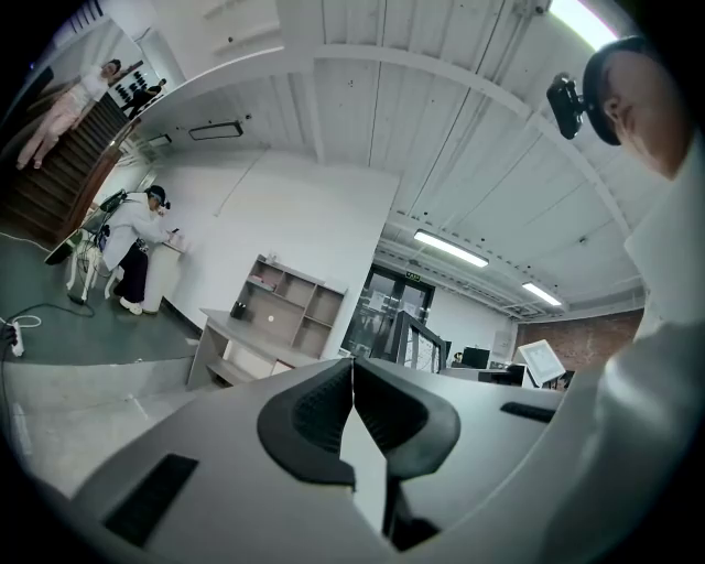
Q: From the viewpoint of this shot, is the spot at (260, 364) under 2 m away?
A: yes
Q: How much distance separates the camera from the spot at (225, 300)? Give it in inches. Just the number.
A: 55.9
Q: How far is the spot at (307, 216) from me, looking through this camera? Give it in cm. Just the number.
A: 164.7
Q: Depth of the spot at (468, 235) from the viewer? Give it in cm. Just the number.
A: 227.2
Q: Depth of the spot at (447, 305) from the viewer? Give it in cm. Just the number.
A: 398.3
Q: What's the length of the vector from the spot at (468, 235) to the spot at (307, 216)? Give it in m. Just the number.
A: 2.395
